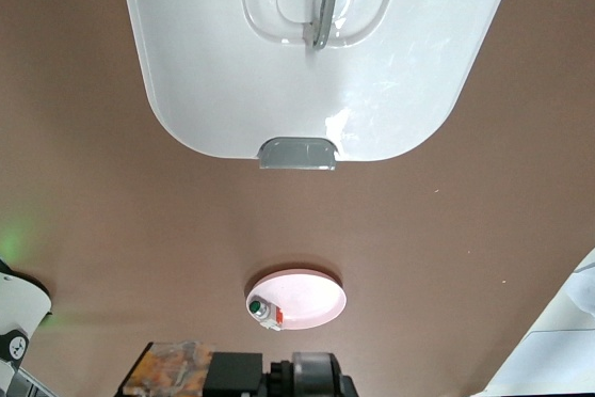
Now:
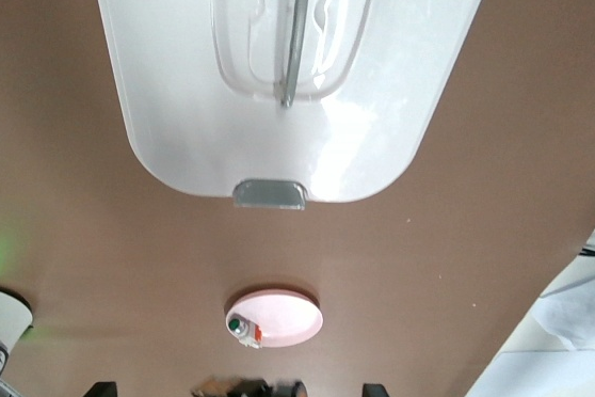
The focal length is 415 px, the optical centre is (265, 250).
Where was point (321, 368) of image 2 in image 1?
[343, 351]
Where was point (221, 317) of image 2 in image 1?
[241, 299]
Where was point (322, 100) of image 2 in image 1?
[356, 43]
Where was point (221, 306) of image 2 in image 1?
[241, 288]
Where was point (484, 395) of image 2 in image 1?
[512, 377]
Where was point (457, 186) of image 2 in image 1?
[490, 151]
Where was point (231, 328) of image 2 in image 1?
[252, 310]
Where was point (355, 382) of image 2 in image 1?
[378, 365]
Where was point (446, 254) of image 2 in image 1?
[475, 227]
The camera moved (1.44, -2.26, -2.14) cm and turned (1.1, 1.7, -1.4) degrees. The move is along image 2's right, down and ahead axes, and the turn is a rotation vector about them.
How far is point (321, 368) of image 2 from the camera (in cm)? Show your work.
In image 1: (343, 351)
Lens distortion: small
With the camera's turn undone = (343, 351) rotated by (-1.1, -1.7, 1.4) degrees = (328, 361)
Disparity in x = 328 - 321 = 7 px, too small to triangulate
Estimated depth: about 96.7 cm
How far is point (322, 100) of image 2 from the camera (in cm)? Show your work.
In image 1: (356, 43)
Lens distortion: small
With the camera's turn undone = (356, 43) rotated by (-1.1, -1.7, 1.4) degrees = (347, 56)
Disparity in y = 56 - 100 = -44 px
Pixels from centre = 56 - 250 = -194 px
Depth = (focal length * move down - pixels from centre * move ahead) / disparity = (415 * (-2.26) - (-194) * (-2.14)) / (-44) = (-937.9 - 415.16) / (-44) = -1353.06 / (-44) = 30.8 cm
